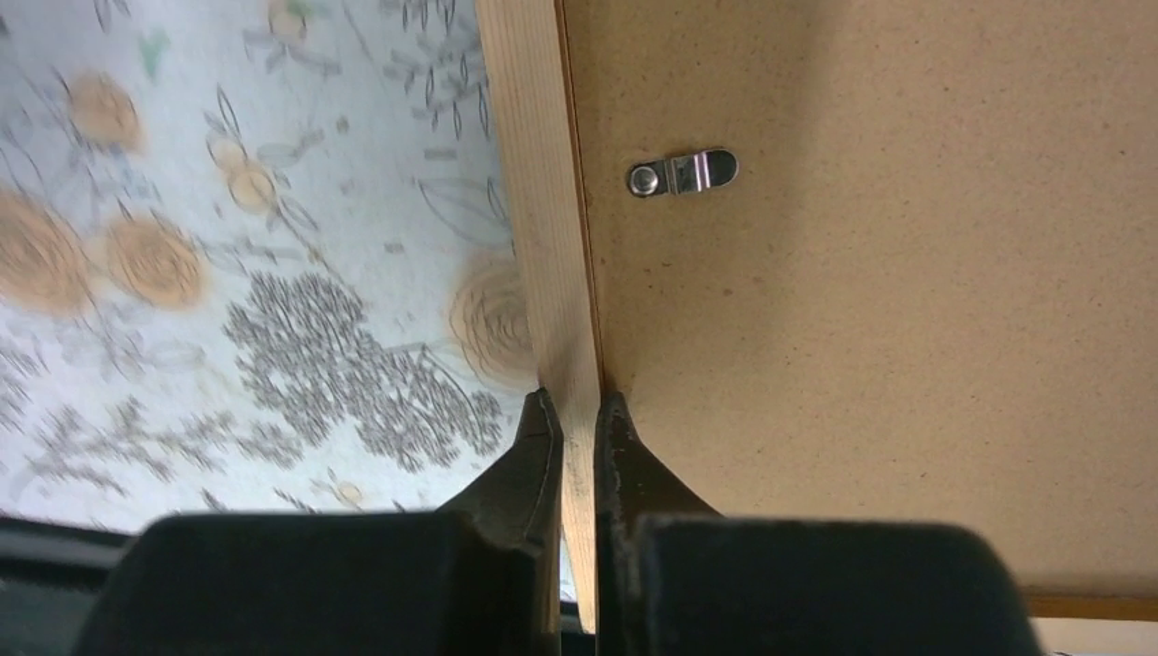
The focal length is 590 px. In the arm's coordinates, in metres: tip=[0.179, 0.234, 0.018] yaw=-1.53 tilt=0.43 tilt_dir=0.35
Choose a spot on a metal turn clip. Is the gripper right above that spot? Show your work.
Metal turn clip: pixel (680, 174)
Where the gripper would land: (588, 379)
Error right in the image ≈ 0.021 m
Error up in the image ≈ 0.057 m
Image right, in the arm's axes = (cos(yaw), sin(yaw)) = (cos(-1.53), sin(-1.53)) = (0.041, -0.999)
Image up, in the arm's axes = (-sin(yaw), cos(yaw)) = (0.999, 0.041)
Move = error right × image right + error up × image up = 0.021 × (0.041, -0.999) + 0.057 × (0.999, 0.041) = (0.058, -0.019) m
Goal = tip + move = (0.179, 0.234) + (0.058, -0.019) = (0.237, 0.215) m
Distance to move = √(0.058² + (-0.019)²) = 0.061 m
Lined up (within 0.02 m)? 0.061 ≥ 0.02, so no
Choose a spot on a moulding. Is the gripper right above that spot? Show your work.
Moulding: pixel (540, 205)
Where the gripper would land: (588, 379)
Error right in the image ≈ -0.008 m
Error up in the image ≈ 0.052 m
Image right, in the arm's axes = (cos(yaw), sin(yaw)) = (cos(-1.53), sin(-1.53)) = (0.041, -0.999)
Image up, in the arm's axes = (-sin(yaw), cos(yaw)) = (0.999, 0.041)
Move = error right × image right + error up × image up = -0.008 × (0.041, -0.999) + 0.052 × (0.999, 0.041) = (0.052, 0.010) m
Goal = tip + move = (0.179, 0.234) + (0.052, 0.010) = (0.231, 0.244) m
Distance to move = √(0.052² + 0.010²) = 0.053 m
Lined up (within 0.02 m)? 0.053 ≥ 0.02, so no
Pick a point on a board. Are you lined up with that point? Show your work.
Board: pixel (888, 342)
Where the gripper would land: (588, 379)
Error right in the image ≈ 0.074 m
Error up in the image ≈ 0.017 m
Image right, in the arm's axes = (cos(yaw), sin(yaw)) = (cos(-1.53), sin(-1.53)) = (0.041, -0.999)
Image up, in the arm's axes = (-sin(yaw), cos(yaw)) = (0.999, 0.041)
Move = error right × image right + error up × image up = 0.074 × (0.041, -0.999) + 0.017 × (0.999, 0.041) = (0.020, -0.073) m
Goal = tip + move = (0.179, 0.234) + (0.020, -0.073) = (0.199, 0.161) m
Distance to move = √(0.020² + (-0.073)²) = 0.076 m
Lined up (within 0.02 m)? 0.076 ≥ 0.02, so no
